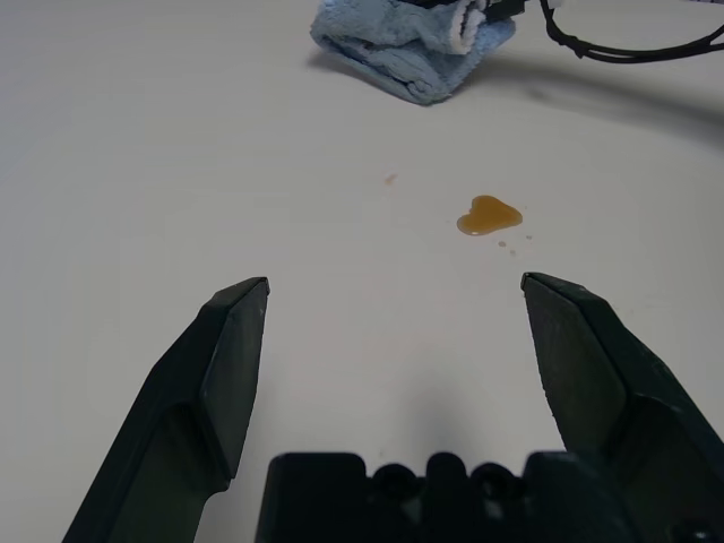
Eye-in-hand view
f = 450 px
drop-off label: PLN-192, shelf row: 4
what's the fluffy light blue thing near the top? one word cloth
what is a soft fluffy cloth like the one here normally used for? It's normally used for wiping up spills and cleaning surfaces.
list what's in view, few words blue cloth, amber spill, black cable, white surface, gripper jaws
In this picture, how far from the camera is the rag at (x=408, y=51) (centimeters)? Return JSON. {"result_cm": 38.0}
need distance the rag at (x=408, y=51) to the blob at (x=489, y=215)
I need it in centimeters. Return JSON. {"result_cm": 19.0}
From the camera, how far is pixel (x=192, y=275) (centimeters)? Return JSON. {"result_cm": 22.6}
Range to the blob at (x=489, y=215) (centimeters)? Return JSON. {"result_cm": 27.6}
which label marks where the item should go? The drop-off label is PLN-192.
